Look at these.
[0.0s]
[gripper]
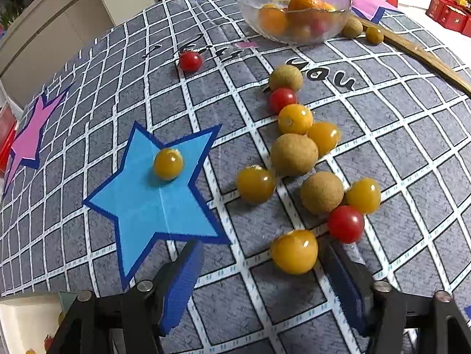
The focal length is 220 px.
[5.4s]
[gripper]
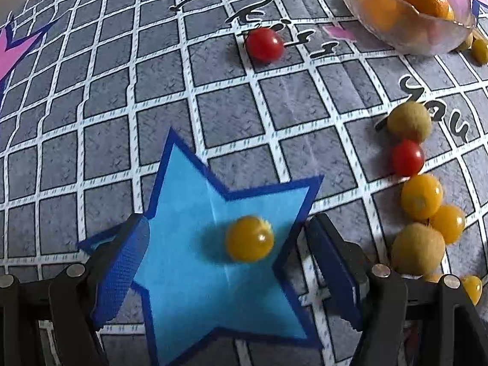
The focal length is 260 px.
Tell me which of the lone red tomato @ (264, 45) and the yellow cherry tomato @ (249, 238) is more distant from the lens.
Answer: The lone red tomato, I'd say.
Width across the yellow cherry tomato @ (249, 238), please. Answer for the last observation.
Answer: Around 21 millimeters, I'd say.
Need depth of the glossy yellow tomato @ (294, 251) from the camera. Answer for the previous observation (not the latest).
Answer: 103 millimeters or so.
